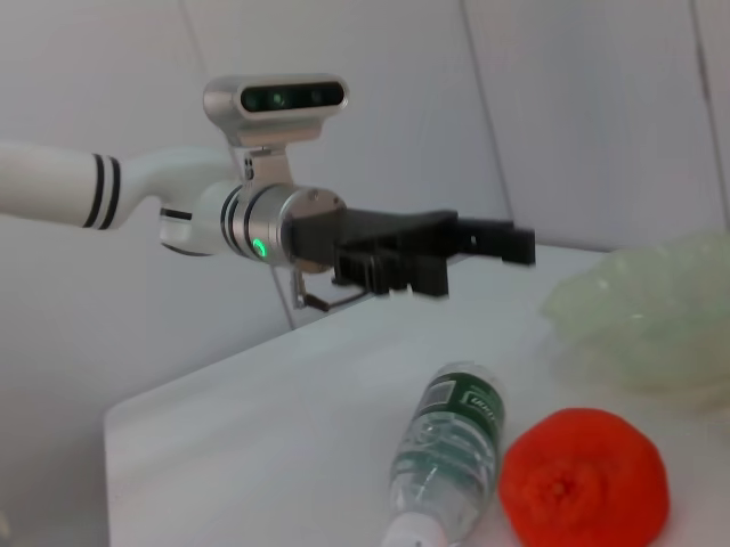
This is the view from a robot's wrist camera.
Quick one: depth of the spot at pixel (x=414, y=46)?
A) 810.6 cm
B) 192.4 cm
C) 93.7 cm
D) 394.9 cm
C
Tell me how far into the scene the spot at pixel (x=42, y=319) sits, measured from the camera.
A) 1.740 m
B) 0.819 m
B
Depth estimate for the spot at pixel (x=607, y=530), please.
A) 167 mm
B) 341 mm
B
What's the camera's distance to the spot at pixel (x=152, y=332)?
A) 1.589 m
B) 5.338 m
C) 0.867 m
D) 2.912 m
C
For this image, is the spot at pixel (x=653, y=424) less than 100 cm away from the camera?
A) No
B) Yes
B
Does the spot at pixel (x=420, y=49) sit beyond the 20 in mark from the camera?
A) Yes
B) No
A
